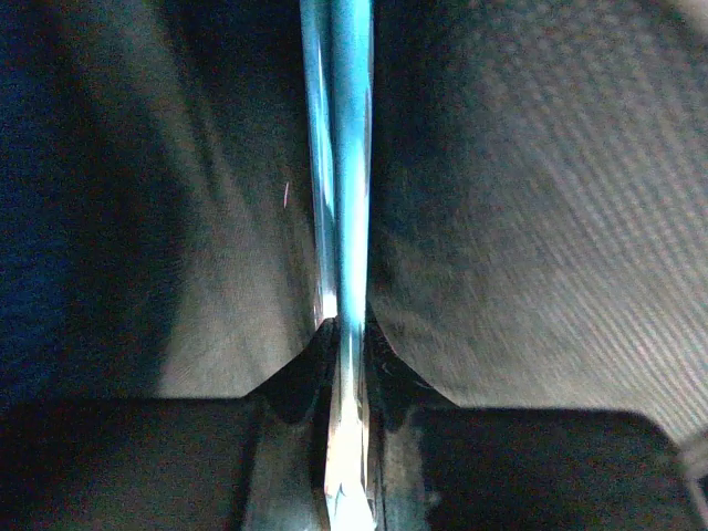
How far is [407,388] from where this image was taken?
0.276 feet

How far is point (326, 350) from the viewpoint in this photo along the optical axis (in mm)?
117

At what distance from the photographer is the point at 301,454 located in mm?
76

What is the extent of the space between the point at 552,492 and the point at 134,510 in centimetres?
2.9

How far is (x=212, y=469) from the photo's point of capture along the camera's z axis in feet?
0.13

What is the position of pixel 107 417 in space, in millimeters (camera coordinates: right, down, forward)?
(-19, 11, 33)

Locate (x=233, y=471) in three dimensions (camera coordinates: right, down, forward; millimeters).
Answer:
(-13, 21, 45)

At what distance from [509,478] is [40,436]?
1.37 inches

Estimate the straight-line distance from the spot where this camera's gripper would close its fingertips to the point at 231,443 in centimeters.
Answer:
10.6

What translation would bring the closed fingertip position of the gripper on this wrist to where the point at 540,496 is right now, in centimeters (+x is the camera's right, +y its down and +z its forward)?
(1.5, -0.4, -12.0)

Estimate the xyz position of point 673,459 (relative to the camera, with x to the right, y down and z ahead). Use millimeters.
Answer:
(23, 14, 31)

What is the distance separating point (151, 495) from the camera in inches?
1.19

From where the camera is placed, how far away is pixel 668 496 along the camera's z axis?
0.03 meters

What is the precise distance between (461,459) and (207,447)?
2.4cm

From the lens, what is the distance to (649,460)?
0.03 metres

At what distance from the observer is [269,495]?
0.186 feet

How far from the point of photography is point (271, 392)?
8.3 centimetres

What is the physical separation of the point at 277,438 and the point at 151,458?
0.082 ft

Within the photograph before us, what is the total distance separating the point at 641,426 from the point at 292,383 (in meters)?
0.07

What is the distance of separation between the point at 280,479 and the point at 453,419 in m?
0.03
